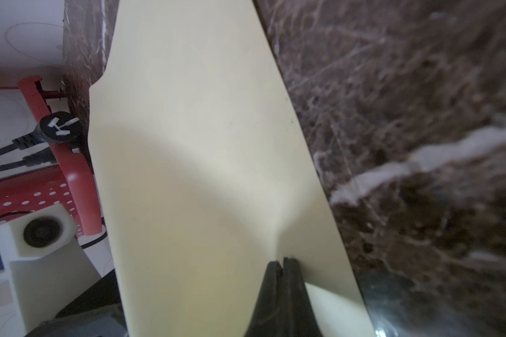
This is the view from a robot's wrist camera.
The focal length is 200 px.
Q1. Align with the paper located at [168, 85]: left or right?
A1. left

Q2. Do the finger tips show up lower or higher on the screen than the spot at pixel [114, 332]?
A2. higher

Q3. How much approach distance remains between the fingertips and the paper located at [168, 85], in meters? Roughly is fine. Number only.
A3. 0.05

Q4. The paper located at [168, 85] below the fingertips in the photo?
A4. no

